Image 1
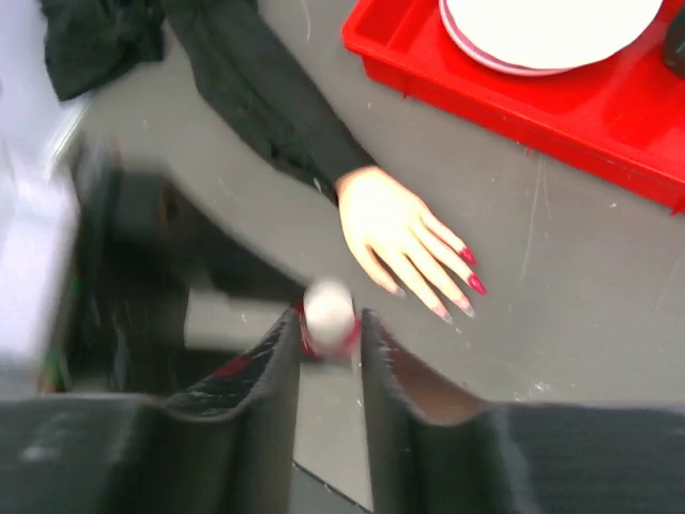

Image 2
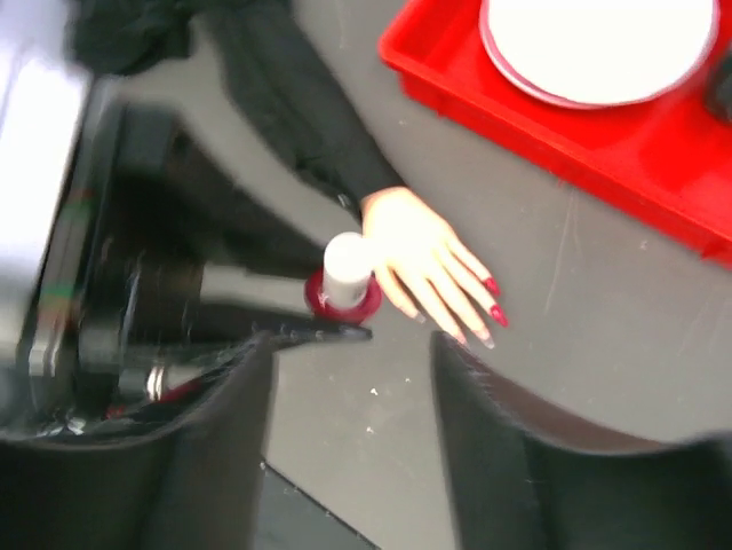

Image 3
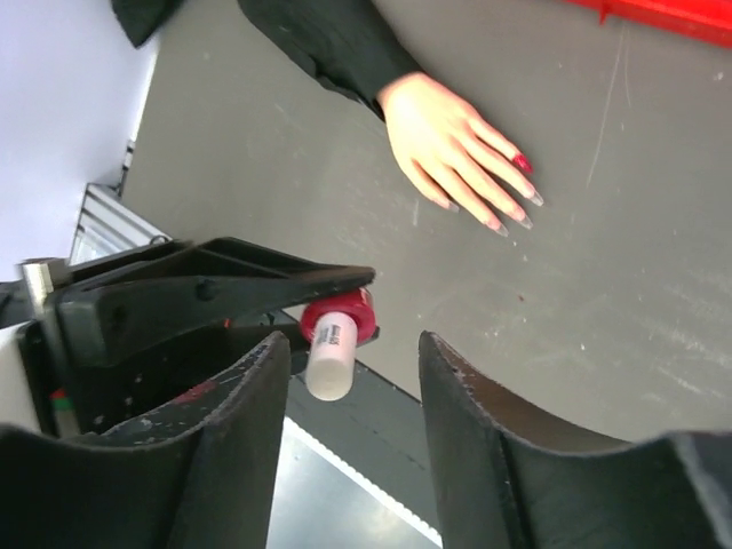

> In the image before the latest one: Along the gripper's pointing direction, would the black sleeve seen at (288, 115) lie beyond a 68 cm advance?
Nope.
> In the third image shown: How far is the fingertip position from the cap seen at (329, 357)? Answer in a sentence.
The gap is 1.7 cm.
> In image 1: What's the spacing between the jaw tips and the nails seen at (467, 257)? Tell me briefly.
28.9 cm in a straight line.
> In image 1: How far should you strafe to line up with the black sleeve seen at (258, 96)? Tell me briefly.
Roughly 8.9 cm to the left.
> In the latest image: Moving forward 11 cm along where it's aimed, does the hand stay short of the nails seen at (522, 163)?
Yep.
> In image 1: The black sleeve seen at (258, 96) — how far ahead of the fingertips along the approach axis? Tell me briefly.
36.2 cm more.
